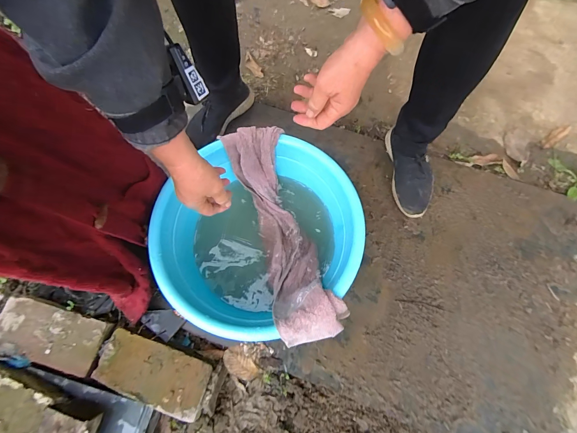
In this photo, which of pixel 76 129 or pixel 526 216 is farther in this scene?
pixel 526 216

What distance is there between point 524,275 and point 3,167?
0.986m

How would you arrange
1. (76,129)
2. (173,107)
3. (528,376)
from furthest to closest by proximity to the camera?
(528,376) → (76,129) → (173,107)

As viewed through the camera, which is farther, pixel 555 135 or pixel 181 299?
pixel 555 135

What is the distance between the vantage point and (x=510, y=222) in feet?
2.477

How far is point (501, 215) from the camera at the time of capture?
0.763m

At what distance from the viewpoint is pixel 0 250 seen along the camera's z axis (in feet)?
1.159

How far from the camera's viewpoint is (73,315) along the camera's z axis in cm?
68.4

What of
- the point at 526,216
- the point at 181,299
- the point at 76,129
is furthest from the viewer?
the point at 526,216

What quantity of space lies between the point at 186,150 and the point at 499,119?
955 mm

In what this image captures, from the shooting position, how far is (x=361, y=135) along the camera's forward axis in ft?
2.786

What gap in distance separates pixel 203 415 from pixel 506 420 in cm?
64.1

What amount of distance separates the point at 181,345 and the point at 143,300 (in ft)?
0.488

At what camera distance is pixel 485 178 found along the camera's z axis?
800 mm

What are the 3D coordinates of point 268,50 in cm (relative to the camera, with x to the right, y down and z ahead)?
(-6.9, -58.3, 101.9)

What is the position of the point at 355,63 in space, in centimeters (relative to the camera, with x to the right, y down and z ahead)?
(8.0, -18.2, 34.5)

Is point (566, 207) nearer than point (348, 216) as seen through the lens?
No

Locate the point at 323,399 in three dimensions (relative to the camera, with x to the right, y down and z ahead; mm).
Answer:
(77, 404, 642)

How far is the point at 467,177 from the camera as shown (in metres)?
0.801

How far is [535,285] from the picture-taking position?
0.695 meters

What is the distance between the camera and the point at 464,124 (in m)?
0.882

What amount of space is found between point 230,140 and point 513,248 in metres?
0.750

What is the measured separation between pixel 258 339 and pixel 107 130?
42.5cm
